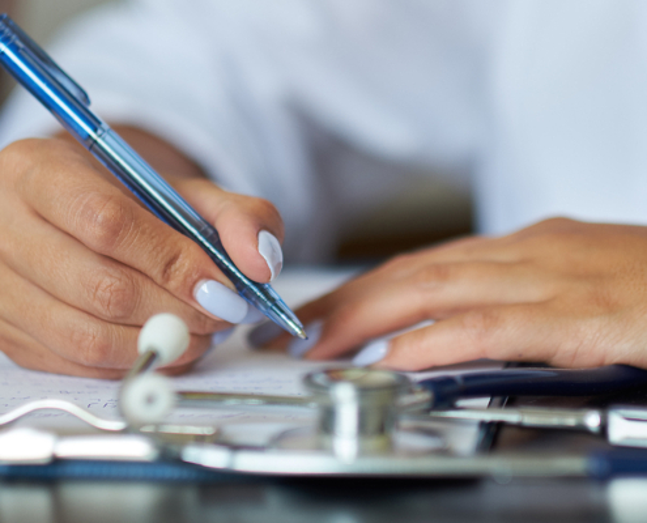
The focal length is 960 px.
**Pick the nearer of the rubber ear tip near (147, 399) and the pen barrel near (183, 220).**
The rubber ear tip

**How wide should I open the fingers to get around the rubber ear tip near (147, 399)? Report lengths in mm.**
Approx. 13 mm

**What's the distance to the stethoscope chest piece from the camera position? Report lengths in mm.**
Approx. 235 mm

